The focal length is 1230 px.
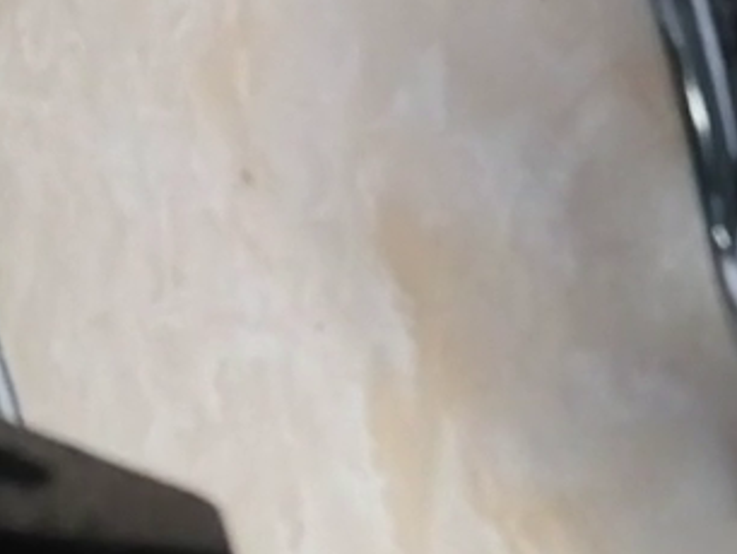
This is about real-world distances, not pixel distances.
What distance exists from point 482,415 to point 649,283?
0.032m

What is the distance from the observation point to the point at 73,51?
0.260 metres

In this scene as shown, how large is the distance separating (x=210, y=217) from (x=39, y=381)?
0.283ft

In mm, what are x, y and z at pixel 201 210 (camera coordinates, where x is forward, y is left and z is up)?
(214, 29, 12)

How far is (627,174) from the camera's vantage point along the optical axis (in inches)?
5.40

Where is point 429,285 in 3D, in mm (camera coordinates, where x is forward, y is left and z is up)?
(165, -8, -1)

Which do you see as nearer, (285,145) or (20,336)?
(285,145)

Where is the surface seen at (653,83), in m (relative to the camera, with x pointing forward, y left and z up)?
(0.134, -0.032, 0.021)

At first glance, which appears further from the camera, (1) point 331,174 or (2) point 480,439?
(1) point 331,174

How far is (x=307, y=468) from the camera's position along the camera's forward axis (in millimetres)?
189

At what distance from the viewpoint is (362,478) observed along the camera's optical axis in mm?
177

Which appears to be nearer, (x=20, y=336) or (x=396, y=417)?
(x=396, y=417)

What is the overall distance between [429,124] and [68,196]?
0.121 m

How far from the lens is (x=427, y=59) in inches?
6.48

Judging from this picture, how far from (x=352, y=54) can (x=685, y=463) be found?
7.9 cm

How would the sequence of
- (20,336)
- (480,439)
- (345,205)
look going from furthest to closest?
(20,336) > (345,205) > (480,439)

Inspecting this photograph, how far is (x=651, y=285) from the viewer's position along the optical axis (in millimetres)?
135

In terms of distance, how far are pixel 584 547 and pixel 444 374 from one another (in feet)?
0.103

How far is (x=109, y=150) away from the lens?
245 millimetres

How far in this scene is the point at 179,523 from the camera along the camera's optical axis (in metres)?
0.091

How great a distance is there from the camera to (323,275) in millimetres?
185

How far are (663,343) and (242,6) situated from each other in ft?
0.336

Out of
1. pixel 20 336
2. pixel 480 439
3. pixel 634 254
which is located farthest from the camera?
pixel 20 336
